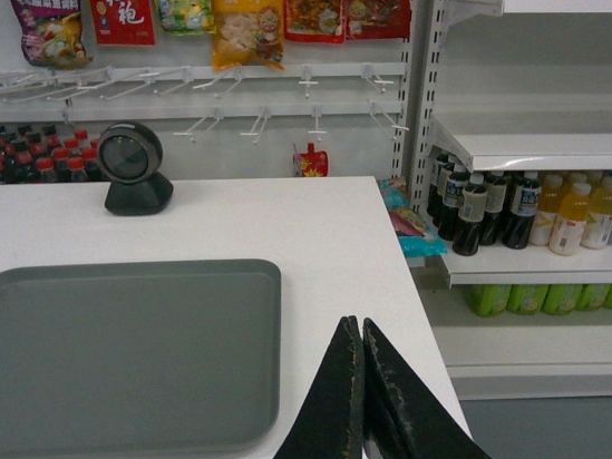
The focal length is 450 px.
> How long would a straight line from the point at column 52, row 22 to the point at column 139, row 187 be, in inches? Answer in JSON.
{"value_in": 24.7}
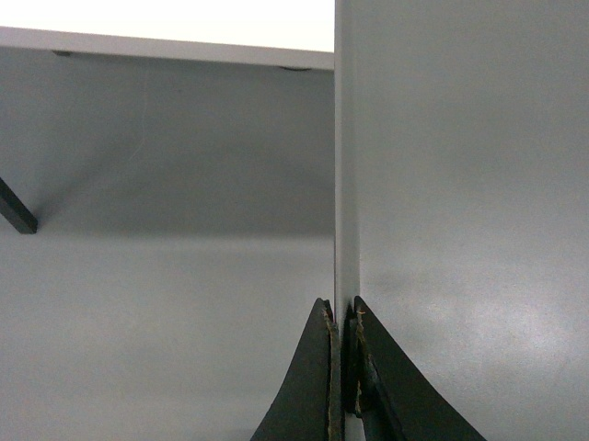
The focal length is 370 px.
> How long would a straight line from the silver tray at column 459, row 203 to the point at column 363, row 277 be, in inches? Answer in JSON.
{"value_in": 1.6}
